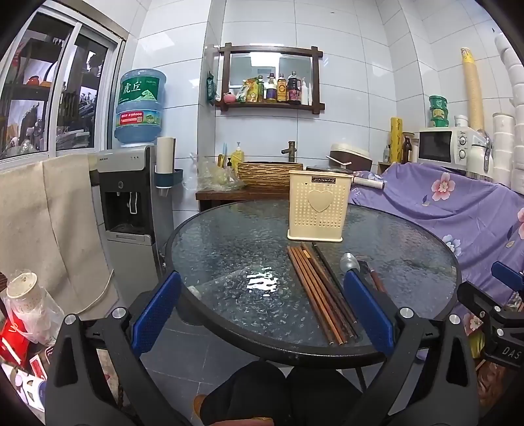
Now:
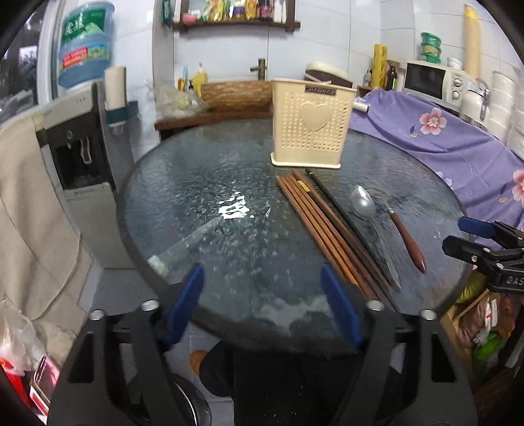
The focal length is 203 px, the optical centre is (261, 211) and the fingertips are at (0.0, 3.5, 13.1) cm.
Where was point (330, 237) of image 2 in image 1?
[319, 291]
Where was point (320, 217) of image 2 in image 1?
[314, 276]
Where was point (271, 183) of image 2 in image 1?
[283, 251]
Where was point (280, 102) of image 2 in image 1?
[293, 189]
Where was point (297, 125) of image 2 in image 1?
[306, 208]
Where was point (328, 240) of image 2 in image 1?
[317, 294]
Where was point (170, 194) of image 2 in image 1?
[207, 251]
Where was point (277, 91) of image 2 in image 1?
[292, 181]
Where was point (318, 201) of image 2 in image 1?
[315, 265]
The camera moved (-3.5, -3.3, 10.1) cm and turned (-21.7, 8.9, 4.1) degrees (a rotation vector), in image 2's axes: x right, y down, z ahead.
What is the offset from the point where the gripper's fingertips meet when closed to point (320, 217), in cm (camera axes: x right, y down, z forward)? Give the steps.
Same point in image 1: (314, 276)
Lens distortion: small
Without the rotation = (314, 276) rotated by (21.7, -8.9, -4.1) degrees = (281, 194)
Parallax in x = 281 − 320 = -39 px
Pixels from centre = 281 − 261 = 20 px
Depth = (focal length × move right − pixels from centre × move ahead) ÷ parallax = (203 × (-3.5) − 20 × 10.1) ÷ (-39) = (-710.5 − 202) ÷ (-39) = -912.5 ÷ (-39) = 23.4 cm
Right of the camera ≈ 7.0 cm
Down from the camera ≈ 0.6 cm
From the fingertips = (right, down, depth) − fingertips = (7.0, 0.6, 23.4) − (0.0, 3.5, 13.1) = (7.0, -2.9, 10.3) cm
Would closing now pinch that exact spot? no
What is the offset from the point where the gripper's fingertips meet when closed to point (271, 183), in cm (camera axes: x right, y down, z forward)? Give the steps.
Same point in image 1: (283, 251)
Lens distortion: small
Without the rotation = (283, 251) rotated by (21.7, -8.9, -4.1) degrees = (251, 173)
Parallax in x = 251 − 271 = -20 px
Pixels from centre = 251 − 261 = -10 px
Depth = (focal length × move right − pixels from centre × move ahead) ÷ parallax = (203 × (-3.5) − (-10) × 10.1) ÷ (-20) = (-710.5 − (-101)) ÷ (-20) = -609.5 ÷ (-20) = 30.5 cm
Right of the camera ≈ 1.5 cm
Down from the camera ≈ -4.4 cm
From the fingertips = (right, down, depth) − fingertips = (1.5, -4.4, 30.5) − (0.0, 3.5, 13.1) = (1.5, -7.9, 17.4) cm
Would closing now pinch that exact spot? no
